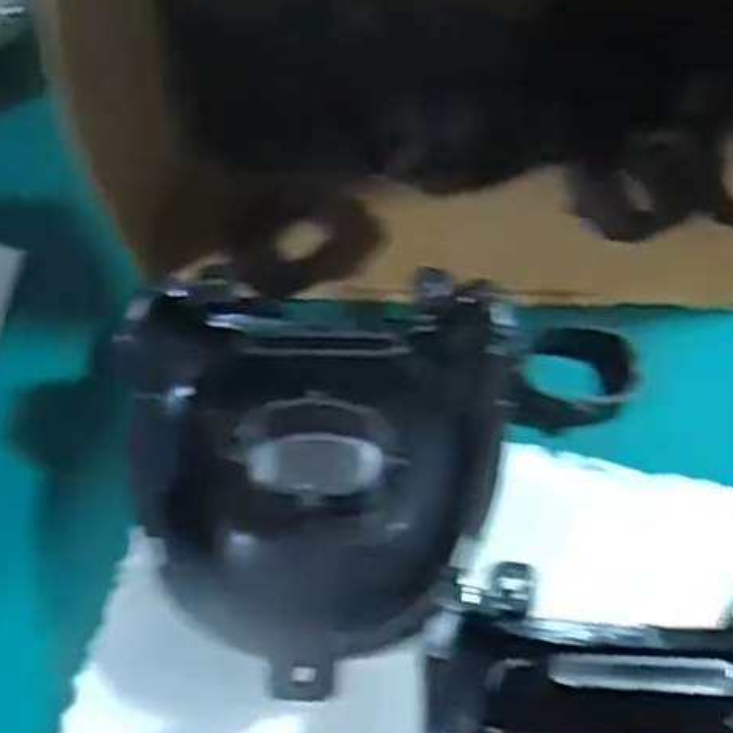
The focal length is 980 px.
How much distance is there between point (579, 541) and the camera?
0.354m

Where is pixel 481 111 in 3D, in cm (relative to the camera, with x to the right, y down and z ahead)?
(4.7, -10.2, 40.6)

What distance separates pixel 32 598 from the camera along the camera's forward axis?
0.341 metres

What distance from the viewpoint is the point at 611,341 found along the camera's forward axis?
1.262 feet

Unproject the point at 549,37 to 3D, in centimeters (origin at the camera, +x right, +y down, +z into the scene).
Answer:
(7.3, -13.0, 39.8)

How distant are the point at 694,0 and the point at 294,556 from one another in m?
0.268

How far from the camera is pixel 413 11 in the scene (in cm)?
38.8

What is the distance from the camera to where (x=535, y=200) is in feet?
1.371

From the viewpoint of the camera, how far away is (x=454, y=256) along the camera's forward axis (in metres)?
0.413

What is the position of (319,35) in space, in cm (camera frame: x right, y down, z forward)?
(-1.8, -12.8, 39.3)

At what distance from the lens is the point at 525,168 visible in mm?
417

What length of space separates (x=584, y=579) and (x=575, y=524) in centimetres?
2.1

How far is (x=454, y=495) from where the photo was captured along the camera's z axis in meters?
0.328

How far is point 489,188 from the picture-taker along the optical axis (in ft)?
1.372
